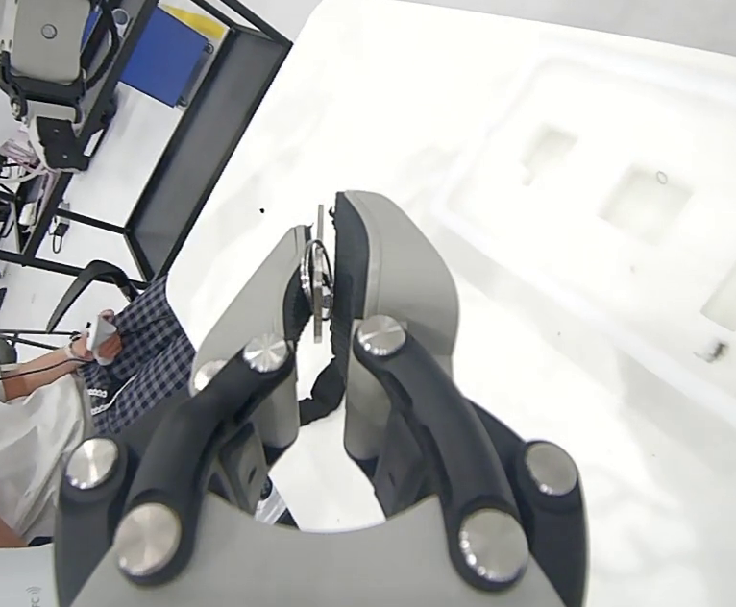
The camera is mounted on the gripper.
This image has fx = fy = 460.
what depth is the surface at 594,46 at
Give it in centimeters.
38.4 centimeters.

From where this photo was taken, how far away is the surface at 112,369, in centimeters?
93.2 centimeters.

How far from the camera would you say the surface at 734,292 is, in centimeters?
30.9 centimeters.

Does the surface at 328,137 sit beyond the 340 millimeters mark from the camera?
Yep.

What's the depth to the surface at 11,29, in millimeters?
225 millimeters.

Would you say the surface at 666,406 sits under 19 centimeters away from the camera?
Nope.

